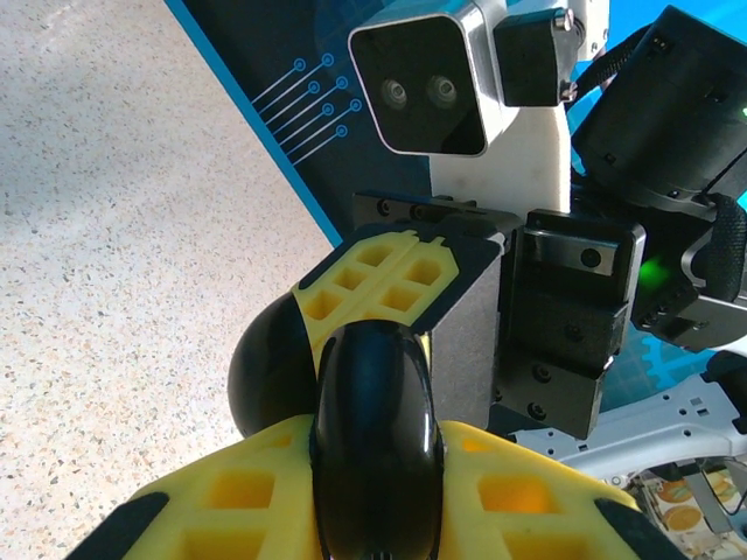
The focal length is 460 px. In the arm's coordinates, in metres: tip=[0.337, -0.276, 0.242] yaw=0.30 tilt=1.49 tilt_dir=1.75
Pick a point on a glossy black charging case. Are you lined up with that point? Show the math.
Glossy black charging case: pixel (374, 443)
Spot straight below the gripper: below the image
Error right in the image ≈ -0.018 m
Error up in the image ≈ -0.015 m (measured parallel to the ground, though from here the point appears above the landing spot)
Image right, in the arm's axes = (cos(yaw), sin(yaw)) = (cos(0.30), sin(0.30)) = (0.955, 0.296)
Image up, in the arm's axes = (-sin(yaw), cos(yaw)) = (-0.296, 0.955)
Move = error right × image right + error up × image up = -0.018 × (0.955, 0.296) + (-0.015) × (-0.296, 0.955) = (-0.013, -0.020) m
New position = tip + move = (0.337, -0.276) + (-0.013, -0.020) = (0.324, -0.296) m
Distance to move = √((-0.013)² + (-0.020)²) = 0.024 m
Lined up (within 0.02 m)? 0.024 ≥ 0.02, so no
